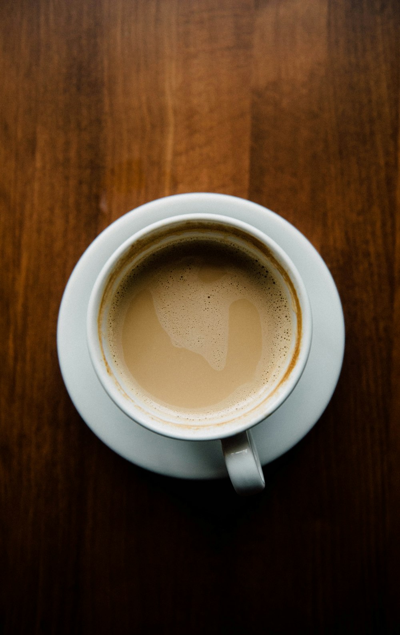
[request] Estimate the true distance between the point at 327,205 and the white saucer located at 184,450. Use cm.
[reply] 16 cm.
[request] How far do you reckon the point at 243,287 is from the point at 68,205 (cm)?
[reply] 11 cm.
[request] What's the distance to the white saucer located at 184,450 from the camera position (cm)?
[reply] 27 cm.
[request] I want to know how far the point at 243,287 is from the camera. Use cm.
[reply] 28 cm.
